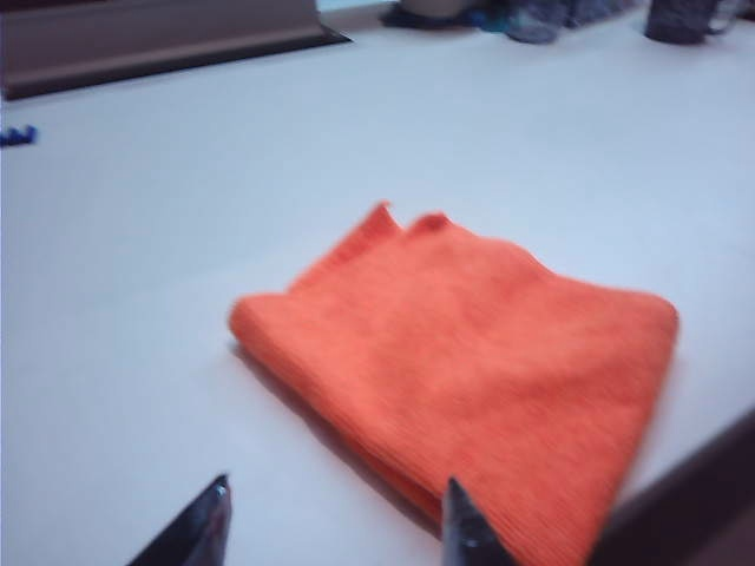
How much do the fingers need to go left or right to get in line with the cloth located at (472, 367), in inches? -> About 1.8 inches right.
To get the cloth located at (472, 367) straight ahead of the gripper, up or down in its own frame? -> You'd move down.
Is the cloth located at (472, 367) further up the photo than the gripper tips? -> Yes.
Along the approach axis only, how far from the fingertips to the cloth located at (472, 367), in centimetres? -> About 12.5 centimetres.
